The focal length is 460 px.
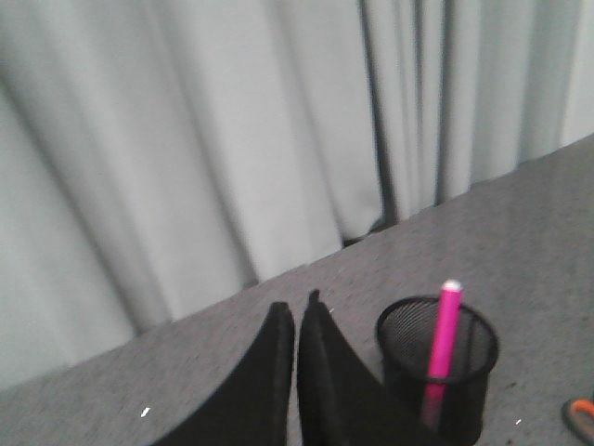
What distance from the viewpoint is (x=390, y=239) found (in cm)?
63.1

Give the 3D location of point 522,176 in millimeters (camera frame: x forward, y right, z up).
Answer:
(741, 361, 46)

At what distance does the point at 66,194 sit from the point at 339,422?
42.3 cm

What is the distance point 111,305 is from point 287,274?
0.687ft

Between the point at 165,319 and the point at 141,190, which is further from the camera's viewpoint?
the point at 165,319

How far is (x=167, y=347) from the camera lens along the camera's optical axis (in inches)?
19.55

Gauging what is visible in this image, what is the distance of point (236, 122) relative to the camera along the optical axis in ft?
1.543

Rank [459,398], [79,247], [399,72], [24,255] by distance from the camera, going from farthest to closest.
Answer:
[399,72] > [79,247] > [24,255] > [459,398]

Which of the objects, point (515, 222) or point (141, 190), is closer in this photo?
point (141, 190)

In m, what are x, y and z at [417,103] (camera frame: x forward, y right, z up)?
(0.624, 0.163, 0.137)

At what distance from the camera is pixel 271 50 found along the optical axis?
43.9cm

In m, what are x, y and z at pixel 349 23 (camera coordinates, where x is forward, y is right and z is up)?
(0.521, 0.059, 0.205)

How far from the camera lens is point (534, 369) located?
1.412 ft

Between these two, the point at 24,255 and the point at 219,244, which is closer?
the point at 24,255

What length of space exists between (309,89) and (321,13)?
3.21 inches

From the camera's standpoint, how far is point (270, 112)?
18.61 inches

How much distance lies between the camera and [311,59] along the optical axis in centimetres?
51.8

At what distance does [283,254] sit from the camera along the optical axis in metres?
0.576

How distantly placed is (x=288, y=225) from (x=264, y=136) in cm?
12.3

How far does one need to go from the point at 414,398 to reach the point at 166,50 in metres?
0.365

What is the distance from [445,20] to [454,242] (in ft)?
0.973

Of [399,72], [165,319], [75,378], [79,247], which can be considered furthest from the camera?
[399,72]

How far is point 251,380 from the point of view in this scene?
0.076 meters
